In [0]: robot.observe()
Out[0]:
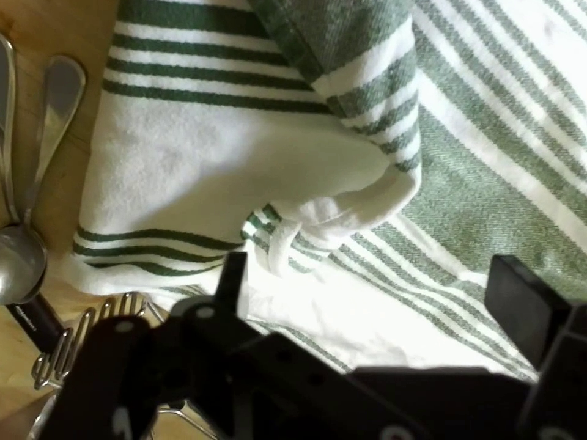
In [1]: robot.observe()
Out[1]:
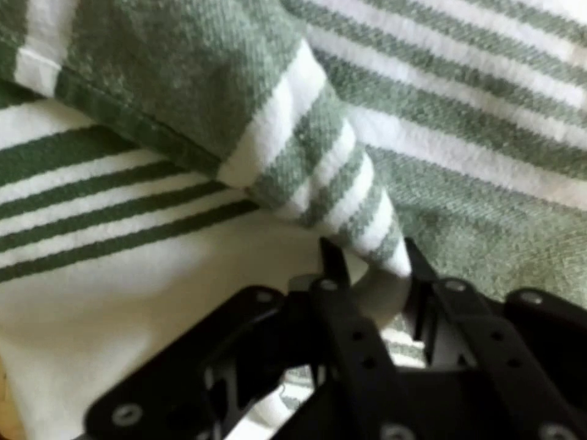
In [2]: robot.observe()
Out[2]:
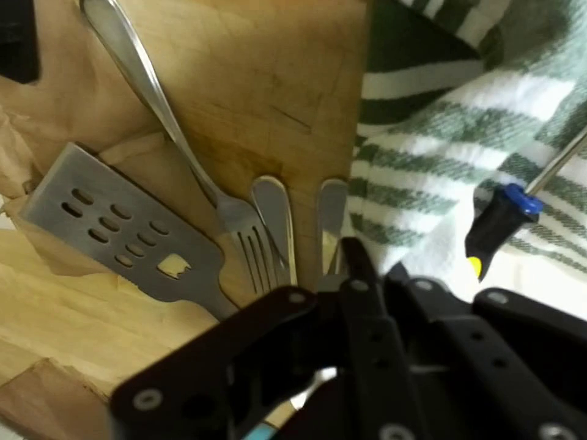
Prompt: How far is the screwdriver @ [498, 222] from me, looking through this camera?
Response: Looking through the camera, the screwdriver @ [498, 222] is about 0.219 m away.

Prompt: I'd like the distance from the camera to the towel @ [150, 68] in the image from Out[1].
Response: From the lens, the towel @ [150, 68] in the image from Out[1] is about 0.134 m away.

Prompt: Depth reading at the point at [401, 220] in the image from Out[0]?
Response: The point at [401, 220] in the image from Out[0] is at a depth of 0.293 m.

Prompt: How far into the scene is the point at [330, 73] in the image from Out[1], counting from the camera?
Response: The point at [330, 73] in the image from Out[1] is at a depth of 0.148 m.

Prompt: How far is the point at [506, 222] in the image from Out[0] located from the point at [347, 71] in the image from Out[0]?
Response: The segment joining the point at [506, 222] in the image from Out[0] and the point at [347, 71] in the image from Out[0] has a length of 0.149 m.

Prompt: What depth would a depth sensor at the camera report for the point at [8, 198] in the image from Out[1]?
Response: The image puts the point at [8, 198] in the image from Out[1] at a depth of 0.156 m.

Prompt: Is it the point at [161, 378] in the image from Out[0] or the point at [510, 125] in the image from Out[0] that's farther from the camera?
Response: Between the point at [161, 378] in the image from Out[0] and the point at [510, 125] in the image from Out[0], the greater distance from the camera belongs to the point at [510, 125] in the image from Out[0].

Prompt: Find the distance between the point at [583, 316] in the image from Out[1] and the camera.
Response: The point at [583, 316] in the image from Out[1] sits 0.115 m from the camera.

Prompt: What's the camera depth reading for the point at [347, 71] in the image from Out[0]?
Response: The camera sees the point at [347, 71] in the image from Out[0] at a depth of 0.217 m.

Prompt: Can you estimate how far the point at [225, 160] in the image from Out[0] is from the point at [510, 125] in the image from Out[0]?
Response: distance from the point at [510, 125] in the image from Out[0] to the point at [225, 160] in the image from Out[0] is roughly 0.161 m

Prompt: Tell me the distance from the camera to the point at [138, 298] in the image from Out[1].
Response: The point at [138, 298] in the image from Out[1] is at a depth of 0.179 m.

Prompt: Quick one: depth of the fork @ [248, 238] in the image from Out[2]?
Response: By my estimate, the fork @ [248, 238] in the image from Out[2] is 0.292 m from the camera.

